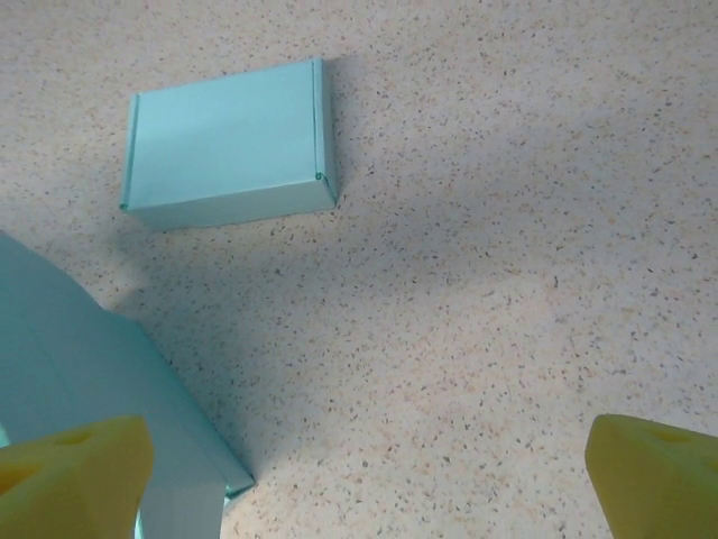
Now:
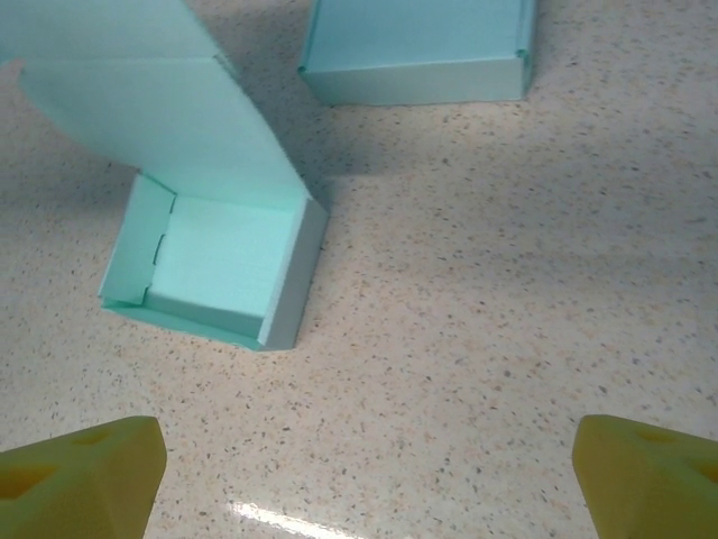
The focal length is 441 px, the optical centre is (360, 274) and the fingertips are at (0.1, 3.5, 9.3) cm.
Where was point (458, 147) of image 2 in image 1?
[287, 257]
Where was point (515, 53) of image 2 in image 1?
[315, 176]
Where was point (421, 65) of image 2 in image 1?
[236, 193]
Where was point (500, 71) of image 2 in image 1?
[307, 190]
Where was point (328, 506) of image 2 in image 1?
out of view
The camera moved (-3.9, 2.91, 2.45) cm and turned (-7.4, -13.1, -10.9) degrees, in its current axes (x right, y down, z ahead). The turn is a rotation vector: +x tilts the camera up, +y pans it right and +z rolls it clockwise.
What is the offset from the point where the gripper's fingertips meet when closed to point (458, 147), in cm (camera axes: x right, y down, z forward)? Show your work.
Match in image 1: (287, 257)
Lens distortion: small
Corrected for the turn = (287, 257) rotated by (7.4, 13.1, 10.9) degrees = (398, 196)
Shift in x = 398 − 458 = -60 px
Pixels from centre = 398 − 360 = 38 px
Depth = (focal length × move right − pixels from centre × move ahead) ÷ shift = (441 × (-3.9) − 38 × 2.45) ÷ (-60) = (-1719.9 − 93.1) ÷ (-60) = -1813 ÷ (-60) = 30.2 cm
Right of the camera = (x − centre x) × depth ÷ focal length = (458 − 360) × 30.2 ÷ 441 = 6.7 cm
Down from the camera = (y − centre y) × depth ÷ focal length = (147 − 274) × 30.2 ÷ 441 = -8.7 cm
Offset = (right, down, depth) − fingertips = (6.7, -8.7, 30.2) − (0.1, 3.5, 9.3) = (6.6, -12.2, 20.9) cm
Between the fingers? no
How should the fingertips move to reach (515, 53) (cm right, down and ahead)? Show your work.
Match in image 1: (315, 176)
Lens distortion: small
Corrected for the turn = (315, 176) rotated by (7.4, 13.1, 10.9) degrees = (442, 116)
Shift in x = 442 − 515 = -73 px
Pixels from centre = 442 − 360 = 82 px
Depth = (focal length × move right − pixels from centre × move ahead) ÷ shift = (441 × (-3.9) − 82 × 2.45) ÷ (-73) = (-1719.9 − 200.9) ÷ (-73) = -1920.8 ÷ (-73) = 26.3 cm
Right of the camera = (x − centre x) × depth ÷ focal length = (515 − 360) × 26.3 ÷ 441 = 9.2 cm
Down from the camera = (y − centre y) × depth ÷ focal length = (53 − 274) × 26.3 ÷ 441 = -13.2 cm
Offset = (right, down, depth) − fingertips = (9.2, -13.2, 26.3) − (0.1, 3.5, 9.3) = (9.1, -16.7, 17.0) cm
Between the fingers? no
